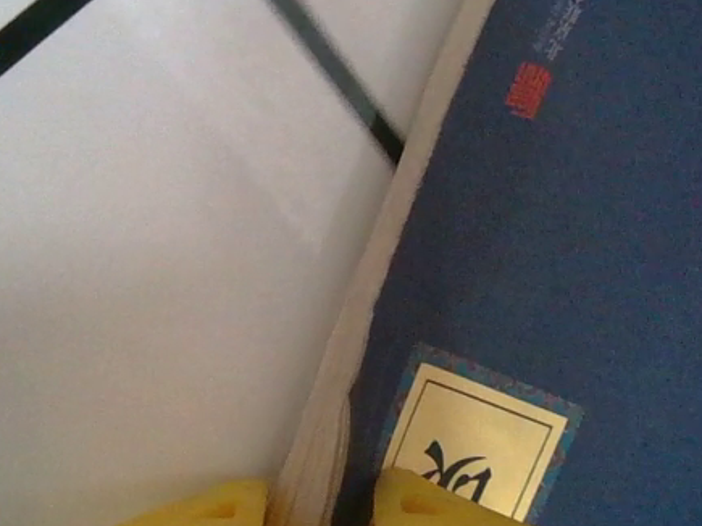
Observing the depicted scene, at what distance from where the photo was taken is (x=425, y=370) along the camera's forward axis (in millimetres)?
94

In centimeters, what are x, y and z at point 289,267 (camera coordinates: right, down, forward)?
(-0.9, 0.1, 8.8)

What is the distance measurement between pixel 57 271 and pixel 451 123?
0.184ft

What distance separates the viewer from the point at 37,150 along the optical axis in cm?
7.3

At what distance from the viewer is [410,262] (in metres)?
0.092

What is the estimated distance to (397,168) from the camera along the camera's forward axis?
0.089 m

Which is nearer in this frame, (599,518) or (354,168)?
(354,168)

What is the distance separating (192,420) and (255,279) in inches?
0.83

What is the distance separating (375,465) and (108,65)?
65 mm

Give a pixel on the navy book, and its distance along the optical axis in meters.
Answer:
[622,289], 0.105 meters

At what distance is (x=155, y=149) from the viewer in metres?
0.078

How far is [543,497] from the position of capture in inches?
4.16

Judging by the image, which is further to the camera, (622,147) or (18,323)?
(622,147)

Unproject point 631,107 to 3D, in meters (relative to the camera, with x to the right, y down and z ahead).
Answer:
(0.043, -0.024, 0.101)

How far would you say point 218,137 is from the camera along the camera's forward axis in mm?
81

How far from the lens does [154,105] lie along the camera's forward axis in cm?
7.8

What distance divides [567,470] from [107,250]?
80 millimetres

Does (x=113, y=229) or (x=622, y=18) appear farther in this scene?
(x=622, y=18)
